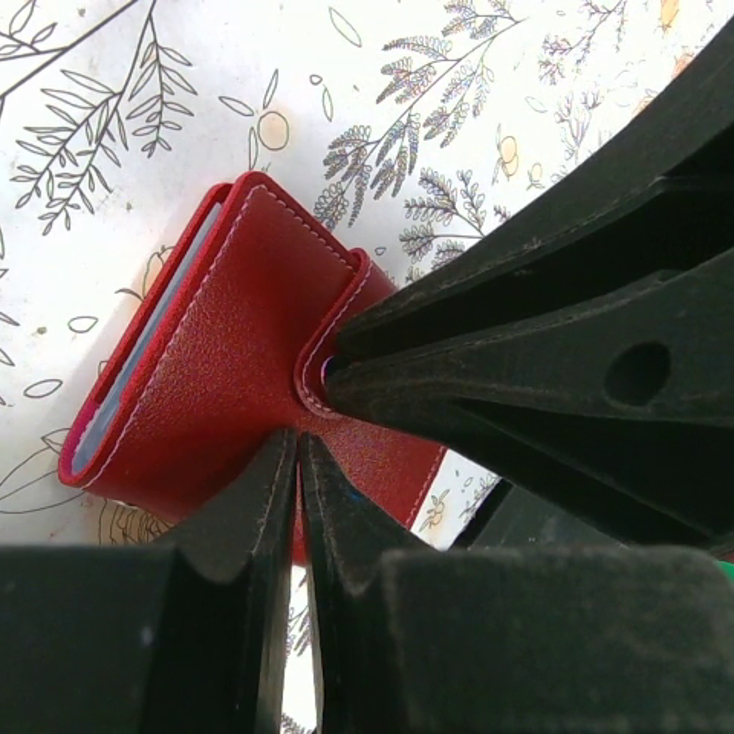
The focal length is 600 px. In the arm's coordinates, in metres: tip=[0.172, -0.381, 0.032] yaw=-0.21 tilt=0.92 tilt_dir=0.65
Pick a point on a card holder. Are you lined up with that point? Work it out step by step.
Card holder: at (214, 367)
Spot straight below the gripper: (296, 445)
Gap right in the image ≈ -0.022 m
Gap up in the image ≈ 0.023 m
Image right, in the arm's axes = (cos(yaw), sin(yaw)) = (cos(-0.21), sin(-0.21)) = (0.978, -0.208)
Image up, in the arm's axes = (-sin(yaw), cos(yaw)) = (0.208, 0.978)
Move = gap right × image right + gap up × image up = -0.022 × (0.978, -0.208) + 0.023 × (0.208, 0.978) = (-0.017, 0.027) m
Target = tip + move = (0.172, -0.381) + (-0.017, 0.027) = (0.155, -0.354) m
Length of the move = √((-0.017)² + 0.027²) = 0.032 m
Lined up (within 0.02 m)? 0.032 ≥ 0.02, so no
